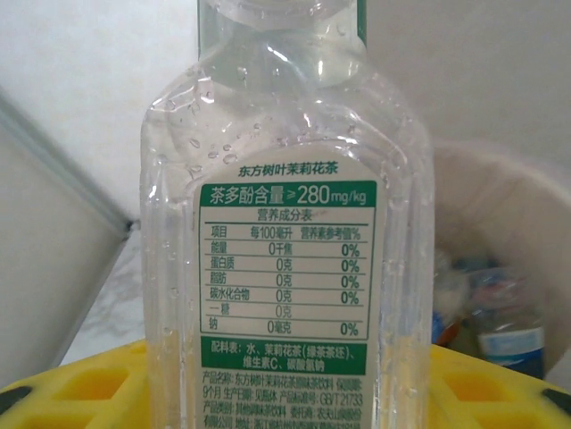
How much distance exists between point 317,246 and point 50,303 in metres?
0.856

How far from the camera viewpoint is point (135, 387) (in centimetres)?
6.4

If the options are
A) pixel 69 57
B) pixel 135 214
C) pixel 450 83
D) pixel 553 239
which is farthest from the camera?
pixel 135 214

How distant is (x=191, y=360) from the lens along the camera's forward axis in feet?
0.212

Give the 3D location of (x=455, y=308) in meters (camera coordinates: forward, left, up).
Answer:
(0.290, -0.141, -0.076)

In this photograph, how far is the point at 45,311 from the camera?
725mm

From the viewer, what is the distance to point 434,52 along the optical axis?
408mm

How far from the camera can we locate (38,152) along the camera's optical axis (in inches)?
27.73

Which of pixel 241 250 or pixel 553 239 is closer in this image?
pixel 241 250

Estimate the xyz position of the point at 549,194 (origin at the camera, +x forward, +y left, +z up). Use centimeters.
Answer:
(25.7, -19.5, 1.7)

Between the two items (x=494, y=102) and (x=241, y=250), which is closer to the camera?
(x=241, y=250)

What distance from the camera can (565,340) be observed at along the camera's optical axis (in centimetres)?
24.2

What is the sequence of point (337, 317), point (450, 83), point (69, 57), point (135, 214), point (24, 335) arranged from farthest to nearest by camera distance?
point (135, 214), point (24, 335), point (69, 57), point (450, 83), point (337, 317)

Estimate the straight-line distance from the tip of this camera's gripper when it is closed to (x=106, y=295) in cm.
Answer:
76.8

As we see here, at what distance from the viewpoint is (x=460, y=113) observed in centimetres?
46.6

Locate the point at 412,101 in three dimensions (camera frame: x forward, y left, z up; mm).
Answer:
(465, -169, 154)

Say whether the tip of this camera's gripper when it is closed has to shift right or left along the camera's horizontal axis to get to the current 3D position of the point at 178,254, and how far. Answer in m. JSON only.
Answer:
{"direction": "left", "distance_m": 0.021}

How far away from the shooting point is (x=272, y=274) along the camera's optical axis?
2.46 inches

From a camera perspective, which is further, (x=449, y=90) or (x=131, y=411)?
(x=449, y=90)

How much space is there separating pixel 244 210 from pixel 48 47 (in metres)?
0.629

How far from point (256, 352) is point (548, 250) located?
29.6 centimetres

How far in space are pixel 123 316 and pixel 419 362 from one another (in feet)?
2.420

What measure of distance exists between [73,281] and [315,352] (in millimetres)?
878

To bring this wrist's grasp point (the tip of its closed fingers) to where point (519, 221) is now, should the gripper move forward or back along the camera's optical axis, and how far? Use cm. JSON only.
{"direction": "forward", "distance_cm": 20.1}

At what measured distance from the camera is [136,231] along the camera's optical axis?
85.2 centimetres

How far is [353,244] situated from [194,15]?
46.8cm

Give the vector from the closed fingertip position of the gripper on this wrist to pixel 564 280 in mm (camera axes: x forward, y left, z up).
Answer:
(162, -204, -10)
